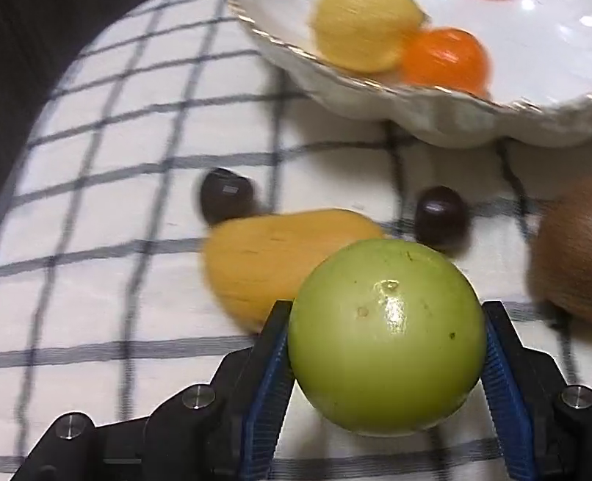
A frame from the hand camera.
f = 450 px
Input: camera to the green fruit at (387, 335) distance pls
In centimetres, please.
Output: Close to 8.6 cm.
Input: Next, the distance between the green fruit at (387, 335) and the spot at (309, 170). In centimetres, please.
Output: I get 14.9 cm.
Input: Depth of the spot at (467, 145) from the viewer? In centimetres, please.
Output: About 17.9 cm.
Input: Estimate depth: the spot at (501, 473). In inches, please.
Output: I'd say 5.1 in.
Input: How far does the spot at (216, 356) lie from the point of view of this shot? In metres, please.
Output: It's about 0.177 m away.
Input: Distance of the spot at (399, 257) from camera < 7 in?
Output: yes
